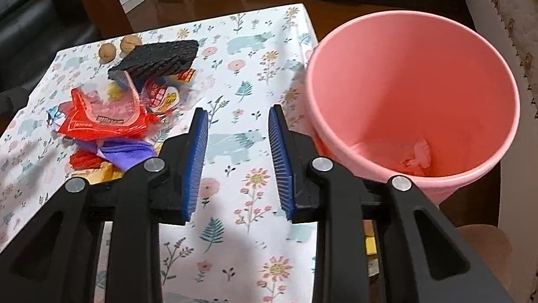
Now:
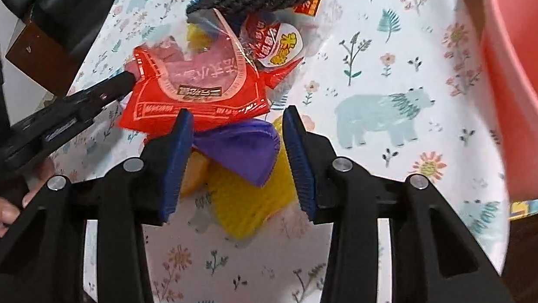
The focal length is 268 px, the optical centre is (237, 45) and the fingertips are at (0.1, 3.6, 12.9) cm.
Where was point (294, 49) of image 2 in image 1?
[174, 103]
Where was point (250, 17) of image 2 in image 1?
[149, 80]
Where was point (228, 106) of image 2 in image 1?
[125, 128]
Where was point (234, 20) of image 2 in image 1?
[138, 81]
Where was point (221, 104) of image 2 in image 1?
[121, 127]
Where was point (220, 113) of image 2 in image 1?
[120, 131]
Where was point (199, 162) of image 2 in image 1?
[105, 166]
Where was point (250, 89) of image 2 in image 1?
[139, 121]
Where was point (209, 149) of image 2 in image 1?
[112, 158]
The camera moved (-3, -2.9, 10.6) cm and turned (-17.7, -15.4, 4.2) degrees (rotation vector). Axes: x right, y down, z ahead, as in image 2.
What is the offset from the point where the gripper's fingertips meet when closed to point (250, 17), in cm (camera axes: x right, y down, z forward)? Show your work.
Same point in image 1: (149, 80)
Lens distortion: too large to triangulate
Depth ≈ 21.2 cm
Right of the camera = (x − centre x) × depth ÷ focal length = (250 − 237) × 21.2 ÷ 268 = 1.0 cm
Down from the camera = (y − centre y) × depth ÷ focal length = (17 − 45) × 21.2 ÷ 268 = -2.2 cm
From the fingertips = (right, down, depth) − fingertips = (1.0, -2.2, 21.2) − (0.1, 3.6, 12.9) = (0.9, -5.8, 8.3) cm
Would closing now pinch that exact spot? no
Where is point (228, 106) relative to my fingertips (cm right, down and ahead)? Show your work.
Same point in image 1: (125, 128)
Lens distortion: too large to triangulate
Depth ≈ 15.4 cm
Right of the camera = (x − centre x) × depth ÷ focal length = (228 − 237) × 15.4 ÷ 268 = -0.5 cm
Down from the camera = (y − centre y) × depth ÷ focal length = (106 − 45) × 15.4 ÷ 268 = 3.5 cm
From the fingertips = (right, down, depth) − fingertips = (-0.5, 3.5, 15.4) − (0.1, 3.6, 12.9) = (-0.6, -0.1, 2.5) cm
Would closing now pinch that exact spot? no
